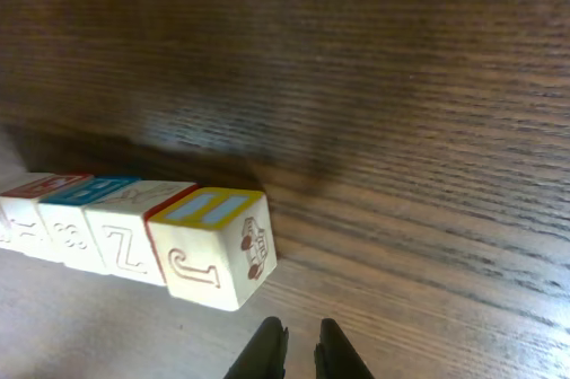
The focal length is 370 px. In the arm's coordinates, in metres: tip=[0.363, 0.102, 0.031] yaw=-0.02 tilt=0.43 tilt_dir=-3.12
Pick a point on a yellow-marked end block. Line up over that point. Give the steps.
Yellow-marked end block: at (212, 206)
Spot straight below the gripper: (347, 256)
Error right in the picture ~ -0.044 m
Error up in the picture ~ 0.017 m
Picture right, in the arm's axes = (cos(yaw), sin(yaw)) = (cos(-0.02), sin(-0.02)) = (1.000, -0.020)
Picture up, in the arm's axes = (-sin(yaw), cos(yaw)) = (0.020, 1.000)
Move = error right * picture right + error up * picture up = -0.044 * (1.000, -0.020) + 0.017 * (0.020, 1.000) = (-0.044, 0.018) m
Target = tip + move = (0.363, 0.102) + (-0.044, 0.018) = (0.319, 0.120) m
Length of the move = sqrt((-0.044)**2 + 0.018**2) = 0.048 m
Lined up before the move (within 0.02 m)? 0.048 >= 0.02, so no
